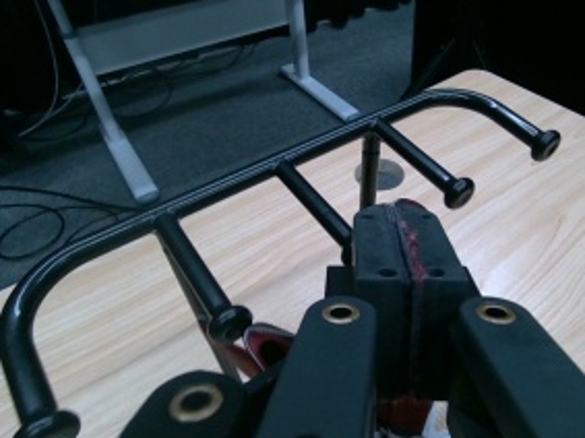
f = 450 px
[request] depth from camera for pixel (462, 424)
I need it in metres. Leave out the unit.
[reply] 0.071
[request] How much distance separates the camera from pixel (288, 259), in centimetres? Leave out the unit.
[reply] 37.9
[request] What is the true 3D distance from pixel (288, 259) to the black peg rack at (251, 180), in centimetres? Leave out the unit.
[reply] 22.3
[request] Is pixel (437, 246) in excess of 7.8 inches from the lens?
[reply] Nope.
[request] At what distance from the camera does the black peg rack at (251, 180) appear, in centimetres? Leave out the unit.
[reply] 16.1
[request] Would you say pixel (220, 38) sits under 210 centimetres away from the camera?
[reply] Yep.
